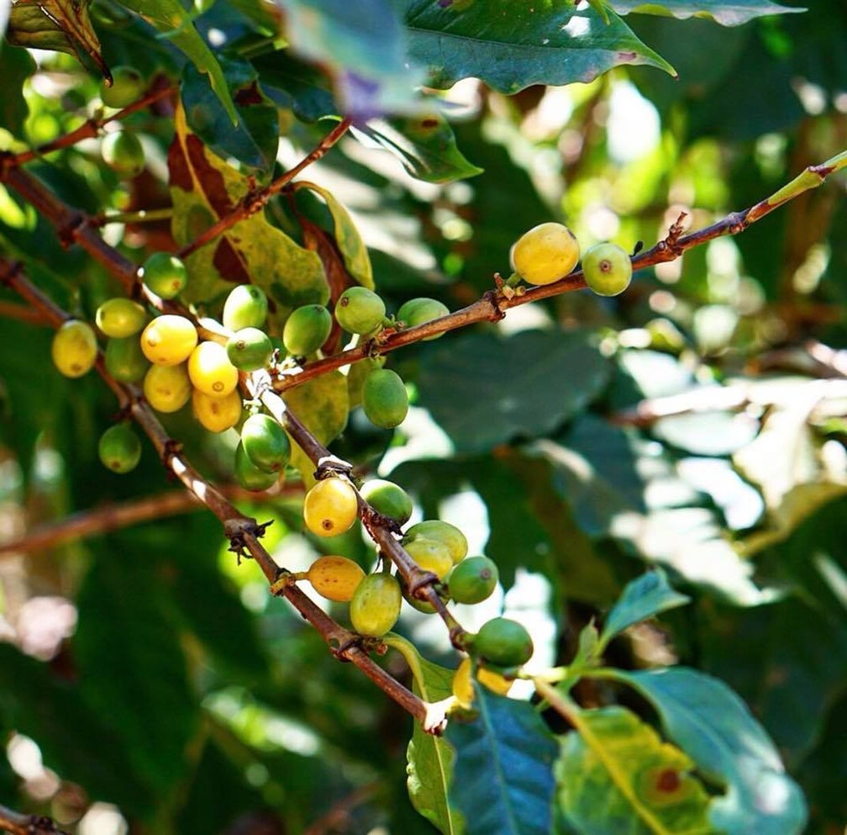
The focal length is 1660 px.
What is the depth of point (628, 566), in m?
0.54
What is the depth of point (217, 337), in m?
0.39
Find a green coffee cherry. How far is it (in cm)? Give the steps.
Location: (385, 399)
Opposite edges: (379, 369), (391, 428)
Size in the image = √((391 − 379)² + (428 − 369)²) = 60 px
True size ≈ 1.3 cm
Depth = focal length × true size ÷ size in the image = 1660 × 1.3 ÷ 60 = 36.0 cm
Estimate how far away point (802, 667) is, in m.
0.57
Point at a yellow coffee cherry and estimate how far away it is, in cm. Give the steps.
Location: (544, 253)
Opposite edges: (513, 268), (576, 239)
Size in the image = √((576 − 513)² + (268 − 239)²) = 69 px
True size ≈ 1.5 cm
Depth = focal length × true size ÷ size in the image = 1660 × 1.5 ÷ 69 = 36.1 cm
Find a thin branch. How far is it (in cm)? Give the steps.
Location: (266, 192)
Opposite edges: (181, 257), (349, 125)
Size in the image = √((349 − 181)² + (257 − 125)²) = 214 px
True size ≈ 5.2 cm
Depth = focal length × true size ÷ size in the image = 1660 × 5.2 ÷ 214 = 40.3 cm
